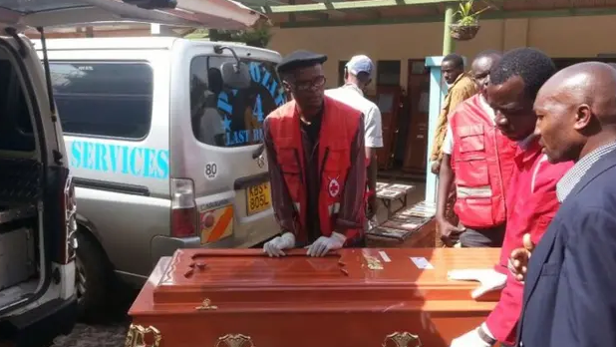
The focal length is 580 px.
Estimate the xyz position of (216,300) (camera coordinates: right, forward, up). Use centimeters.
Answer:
(-32, 205, -45)

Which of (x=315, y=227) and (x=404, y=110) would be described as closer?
(x=315, y=227)

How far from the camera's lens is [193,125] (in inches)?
138

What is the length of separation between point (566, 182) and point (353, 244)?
60.0 inches

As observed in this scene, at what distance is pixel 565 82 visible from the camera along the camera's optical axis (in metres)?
1.37

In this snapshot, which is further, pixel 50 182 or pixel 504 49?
pixel 504 49

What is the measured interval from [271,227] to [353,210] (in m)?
1.56

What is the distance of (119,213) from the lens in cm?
363

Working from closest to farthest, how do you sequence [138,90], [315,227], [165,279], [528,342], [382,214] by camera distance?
[528,342]
[165,279]
[315,227]
[138,90]
[382,214]

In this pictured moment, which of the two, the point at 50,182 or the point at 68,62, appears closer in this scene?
the point at 50,182

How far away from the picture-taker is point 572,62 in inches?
333

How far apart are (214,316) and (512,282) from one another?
0.99 meters

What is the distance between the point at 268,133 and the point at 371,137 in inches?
62.5

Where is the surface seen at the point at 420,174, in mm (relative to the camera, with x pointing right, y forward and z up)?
(1843, 9521, -25)

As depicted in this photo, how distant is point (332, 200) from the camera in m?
2.72

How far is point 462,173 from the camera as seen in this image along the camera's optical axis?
2.98 m

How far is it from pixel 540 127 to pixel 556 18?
793 centimetres

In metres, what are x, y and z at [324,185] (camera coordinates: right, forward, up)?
(0.08, 2.70, -0.06)

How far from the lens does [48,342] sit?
2.88 m

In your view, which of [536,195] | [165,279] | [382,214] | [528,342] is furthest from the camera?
[382,214]

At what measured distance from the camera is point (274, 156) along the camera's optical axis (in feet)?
8.95

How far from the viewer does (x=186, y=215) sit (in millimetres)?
3433

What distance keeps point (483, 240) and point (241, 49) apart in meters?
2.08
